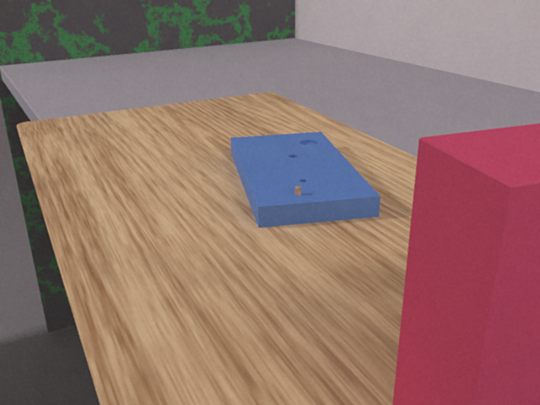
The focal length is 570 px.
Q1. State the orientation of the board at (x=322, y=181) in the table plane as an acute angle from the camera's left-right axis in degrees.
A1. 80

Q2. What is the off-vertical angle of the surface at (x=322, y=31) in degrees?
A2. 0

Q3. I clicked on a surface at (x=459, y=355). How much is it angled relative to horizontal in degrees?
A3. 90

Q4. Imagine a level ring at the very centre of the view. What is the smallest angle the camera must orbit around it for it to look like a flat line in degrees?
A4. 24

